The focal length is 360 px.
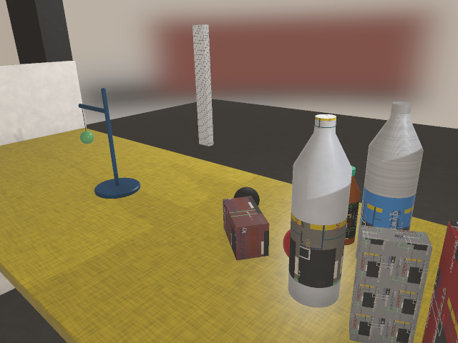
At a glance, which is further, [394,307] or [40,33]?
[40,33]

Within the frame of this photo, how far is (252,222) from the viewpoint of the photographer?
2.333ft

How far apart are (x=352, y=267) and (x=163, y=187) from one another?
1.972 ft

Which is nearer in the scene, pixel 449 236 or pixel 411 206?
pixel 449 236

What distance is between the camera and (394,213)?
2.060 ft

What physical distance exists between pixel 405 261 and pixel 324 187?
0.460 ft

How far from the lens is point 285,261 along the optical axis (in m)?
0.715

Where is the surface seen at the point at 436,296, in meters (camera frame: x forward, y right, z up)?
(0.460, 0.266, -0.162)

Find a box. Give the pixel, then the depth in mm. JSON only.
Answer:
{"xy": [388, 284], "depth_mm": 478}

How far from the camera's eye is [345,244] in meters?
0.762

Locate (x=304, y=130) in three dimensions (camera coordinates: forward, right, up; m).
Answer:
(4.452, 0.939, 0.512)

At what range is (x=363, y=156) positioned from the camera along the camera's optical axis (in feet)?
11.328

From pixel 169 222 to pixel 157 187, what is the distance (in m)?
0.230

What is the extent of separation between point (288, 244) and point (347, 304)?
0.148 m

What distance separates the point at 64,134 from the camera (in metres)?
1.714

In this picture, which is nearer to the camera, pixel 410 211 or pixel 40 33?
pixel 410 211

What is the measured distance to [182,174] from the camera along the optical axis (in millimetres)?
1184

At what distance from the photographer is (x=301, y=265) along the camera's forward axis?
57.6 centimetres
